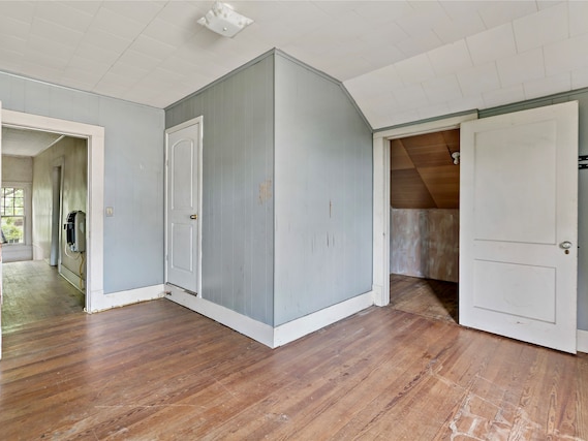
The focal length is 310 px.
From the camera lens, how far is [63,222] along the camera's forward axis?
540cm

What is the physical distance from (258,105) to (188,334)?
218cm

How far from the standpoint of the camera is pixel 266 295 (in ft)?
8.79

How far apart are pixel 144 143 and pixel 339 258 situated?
2.82m

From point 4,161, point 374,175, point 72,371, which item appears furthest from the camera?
point 4,161

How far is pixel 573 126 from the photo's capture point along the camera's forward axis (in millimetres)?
2439

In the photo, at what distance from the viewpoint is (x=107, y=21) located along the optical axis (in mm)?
2230

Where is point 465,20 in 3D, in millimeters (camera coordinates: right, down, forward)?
(1213, -1417, 2175)

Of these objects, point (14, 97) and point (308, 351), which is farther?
point (14, 97)

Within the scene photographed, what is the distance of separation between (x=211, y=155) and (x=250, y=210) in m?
0.90

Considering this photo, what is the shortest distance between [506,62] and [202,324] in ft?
11.7

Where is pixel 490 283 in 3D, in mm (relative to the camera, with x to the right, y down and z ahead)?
(1848, 592, 2892)

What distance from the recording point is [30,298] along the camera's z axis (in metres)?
3.95

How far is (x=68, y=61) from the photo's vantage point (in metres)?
2.78

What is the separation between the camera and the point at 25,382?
206 centimetres

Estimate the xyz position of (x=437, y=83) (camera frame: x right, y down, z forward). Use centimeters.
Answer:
(132, -127, 284)

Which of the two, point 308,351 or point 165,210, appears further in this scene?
point 165,210

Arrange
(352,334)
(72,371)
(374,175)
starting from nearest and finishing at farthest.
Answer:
(72,371) → (352,334) → (374,175)

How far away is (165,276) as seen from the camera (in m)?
4.05

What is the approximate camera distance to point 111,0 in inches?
78.9

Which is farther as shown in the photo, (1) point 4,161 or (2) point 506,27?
(1) point 4,161

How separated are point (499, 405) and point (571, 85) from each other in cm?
251

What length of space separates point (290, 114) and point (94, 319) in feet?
9.52
